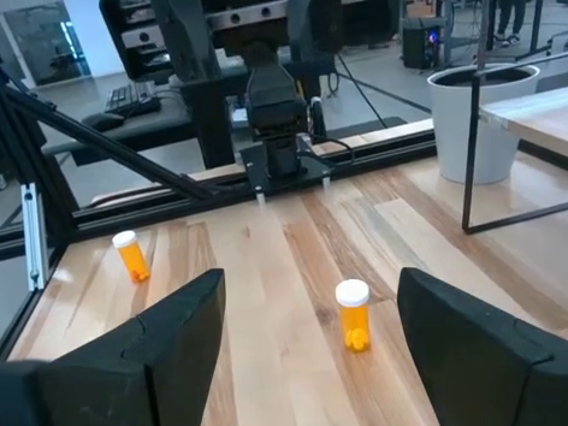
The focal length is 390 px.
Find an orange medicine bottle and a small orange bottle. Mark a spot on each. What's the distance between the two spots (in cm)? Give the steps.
Orange medicine bottle: at (353, 288), depth ≈ 31.3 cm
Small orange bottle: at (125, 241), depth ≈ 45.9 cm
Difference across the image ≈ 24.2 cm
Depth difference = 45.9 - 31.3 = 14.6 cm
Total distance = √(difference across the image² + depth difference²) = √(24.2² + 14.6²) = 28.3 cm
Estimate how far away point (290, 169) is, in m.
0.624
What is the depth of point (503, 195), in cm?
51.2
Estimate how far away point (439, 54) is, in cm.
423.5
